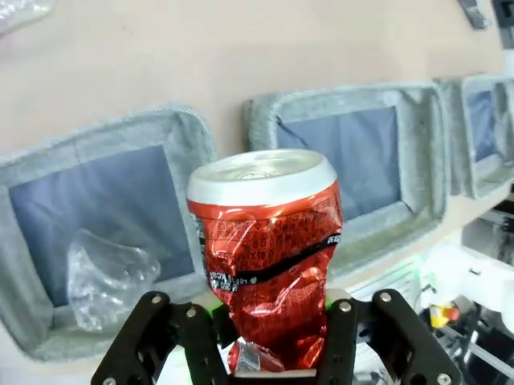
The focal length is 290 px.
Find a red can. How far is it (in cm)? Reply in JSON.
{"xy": [265, 233], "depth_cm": 9.6}
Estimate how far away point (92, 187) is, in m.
0.289
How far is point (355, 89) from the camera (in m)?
0.288
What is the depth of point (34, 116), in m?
0.253
